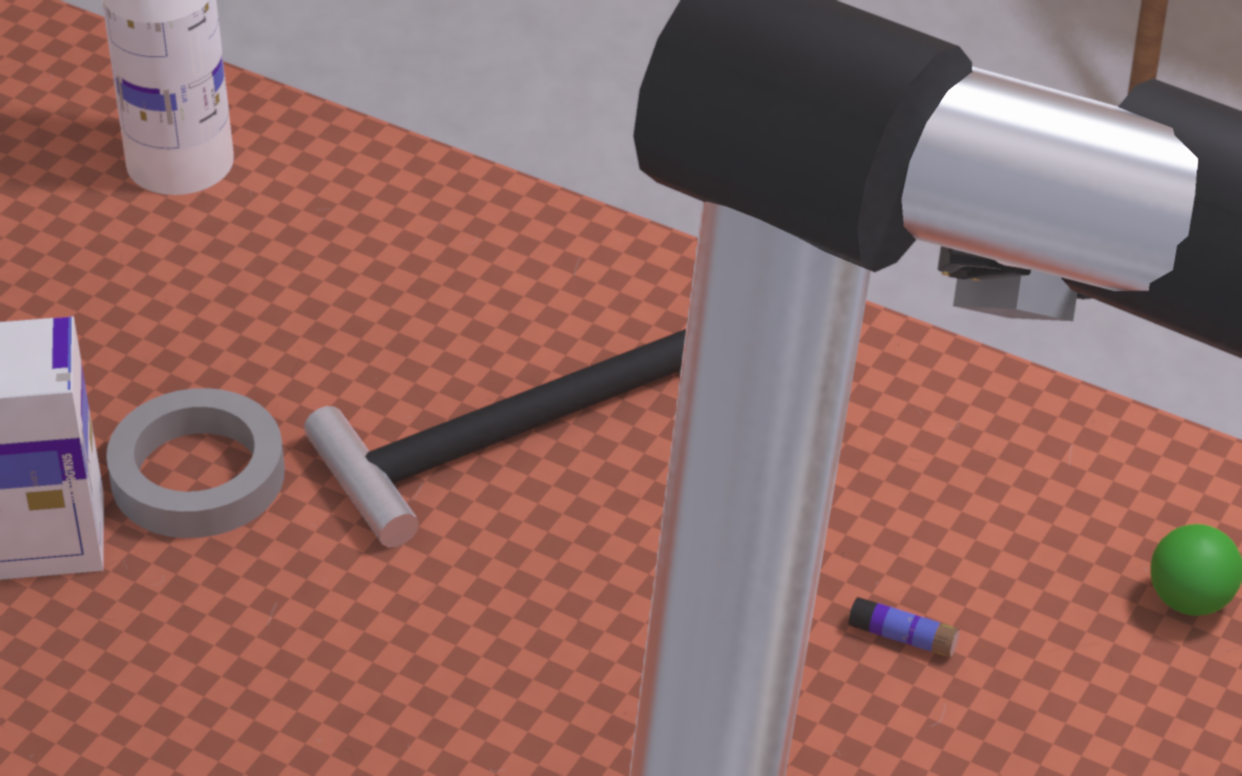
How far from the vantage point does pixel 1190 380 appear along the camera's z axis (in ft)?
10.03

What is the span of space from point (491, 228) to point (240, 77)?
25.5 centimetres

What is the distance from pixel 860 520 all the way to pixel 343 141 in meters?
0.51

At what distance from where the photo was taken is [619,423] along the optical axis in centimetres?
196.1

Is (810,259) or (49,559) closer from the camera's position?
(810,259)

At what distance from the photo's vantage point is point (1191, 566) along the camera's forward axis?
1804 mm

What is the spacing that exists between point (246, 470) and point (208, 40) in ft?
1.09

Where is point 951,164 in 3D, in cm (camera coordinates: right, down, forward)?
(12.8, -8.7, 117.2)

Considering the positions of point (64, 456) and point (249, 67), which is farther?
point (249, 67)

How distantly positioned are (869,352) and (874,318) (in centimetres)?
3.4

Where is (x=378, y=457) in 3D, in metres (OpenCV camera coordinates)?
(-0.152, 0.044, 1.902)

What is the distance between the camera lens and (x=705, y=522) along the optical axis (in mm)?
1276

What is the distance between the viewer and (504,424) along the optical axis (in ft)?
6.34

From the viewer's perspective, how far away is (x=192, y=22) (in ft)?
6.67

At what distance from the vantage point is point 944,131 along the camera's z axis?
46.06 inches

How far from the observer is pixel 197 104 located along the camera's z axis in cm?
207.9
